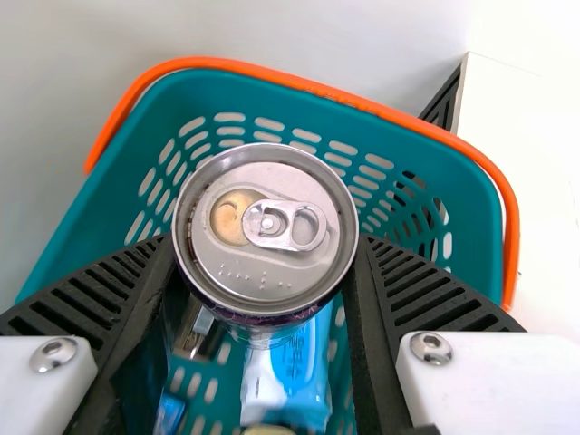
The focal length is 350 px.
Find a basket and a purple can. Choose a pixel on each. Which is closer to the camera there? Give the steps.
Basket: at (435, 173), depth ≈ 28.6 cm
Purple can: at (271, 270), depth ≈ 10.4 cm
Compare the depths: 10.4 < 28.6
Closer to the camera: purple can
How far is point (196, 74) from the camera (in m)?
0.252
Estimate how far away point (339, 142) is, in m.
0.306
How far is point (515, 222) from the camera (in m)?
0.230
